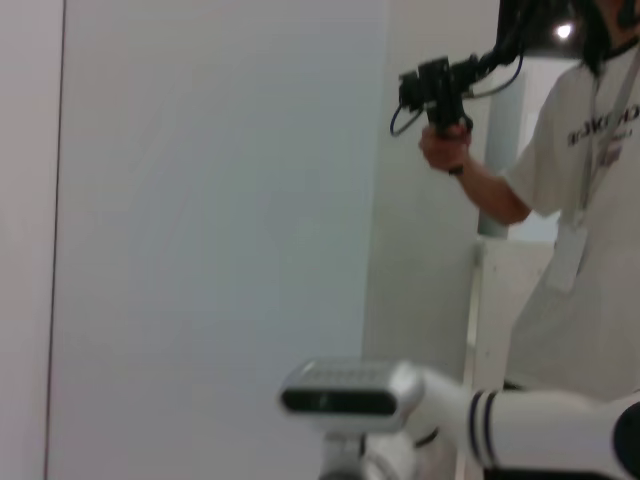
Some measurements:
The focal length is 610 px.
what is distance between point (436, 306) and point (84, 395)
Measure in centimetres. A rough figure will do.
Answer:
Roughly 130 centimetres.
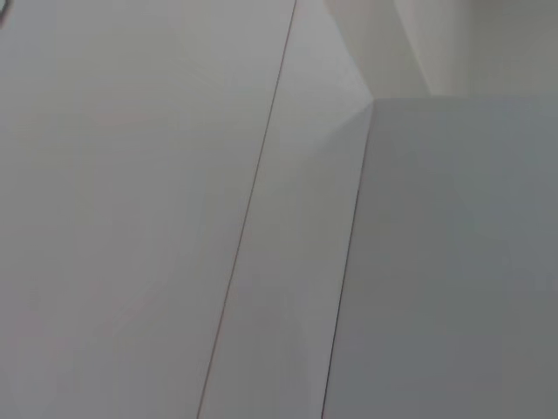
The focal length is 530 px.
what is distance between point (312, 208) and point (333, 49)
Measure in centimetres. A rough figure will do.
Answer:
Roughly 30 centimetres.
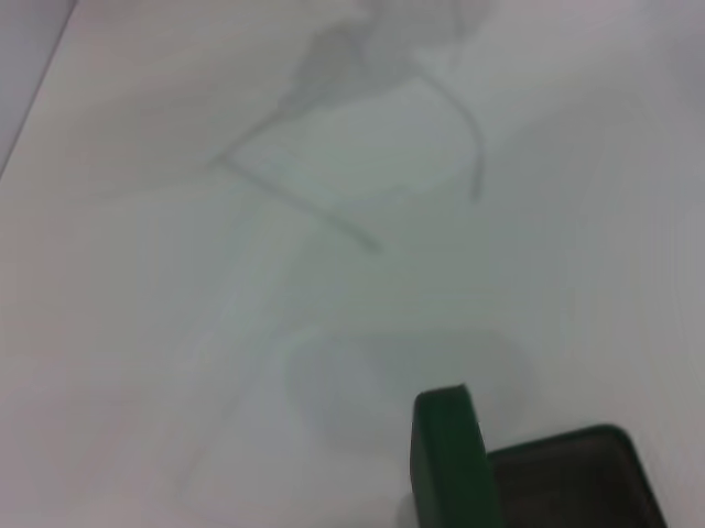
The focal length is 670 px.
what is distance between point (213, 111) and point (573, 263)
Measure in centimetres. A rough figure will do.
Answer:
Roughly 27 centimetres.
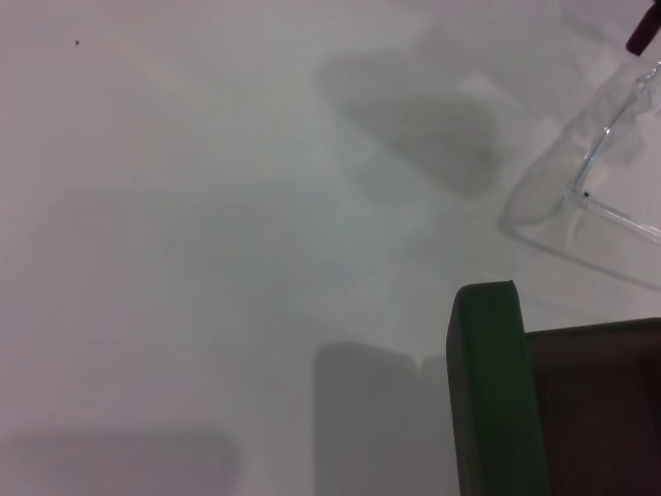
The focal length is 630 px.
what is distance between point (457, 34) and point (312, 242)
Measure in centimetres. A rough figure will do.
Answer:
Roughly 15 centimetres.
